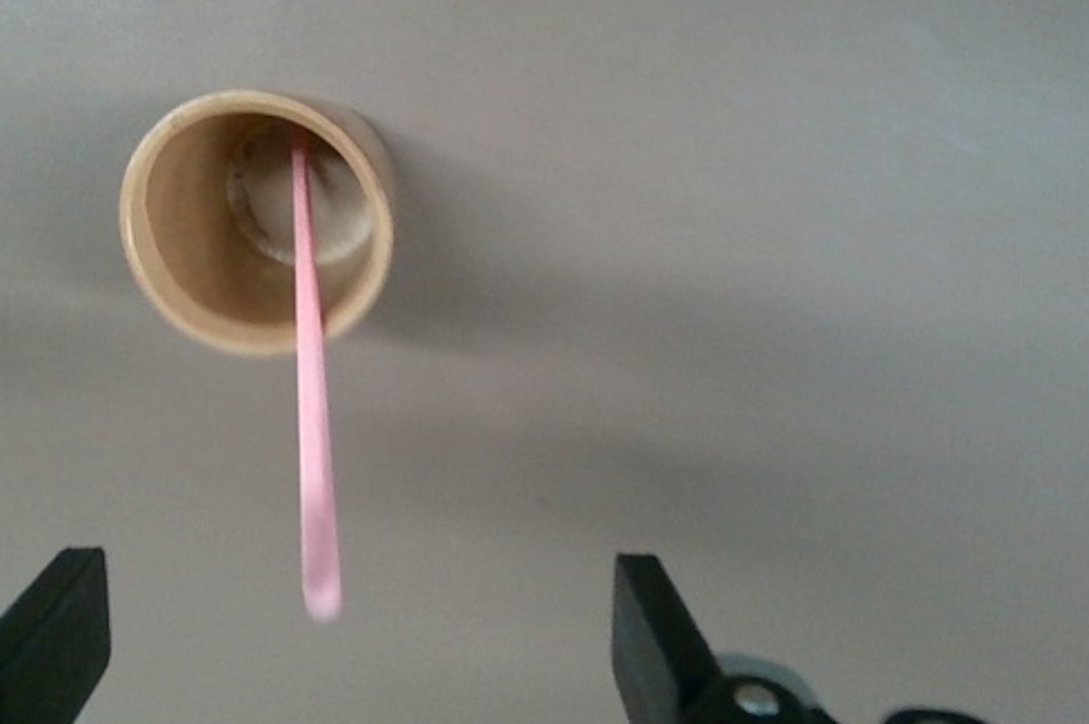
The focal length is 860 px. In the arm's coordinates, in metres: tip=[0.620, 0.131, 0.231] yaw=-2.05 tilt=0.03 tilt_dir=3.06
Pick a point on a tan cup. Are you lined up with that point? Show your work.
Tan cup: at (205, 203)
Going straight down, the gripper lands at: (390, 320)
Gap right in the image ~ -0.066 m
Gap up in the image ~ 0.058 m
Image right, in the arm's axes = (cos(yaw), sin(yaw)) = (cos(-2.05), sin(-2.05)) = (-0.461, -0.887)
Image up, in the arm's axes = (-sin(yaw), cos(yaw)) = (0.887, -0.461)
Move = gap right * image right + gap up * image up = -0.066 * (-0.461, -0.887) + 0.058 * (0.887, -0.461) = (0.082, 0.032) m
Target = tip + move = (0.620, 0.131) + (0.082, 0.032) = (0.702, 0.163) m
Length of the move = sqrt(0.082**2 + 0.032**2) = 0.088 m
Lined up (within 0.02 m)? 0.088 >= 0.02, so no
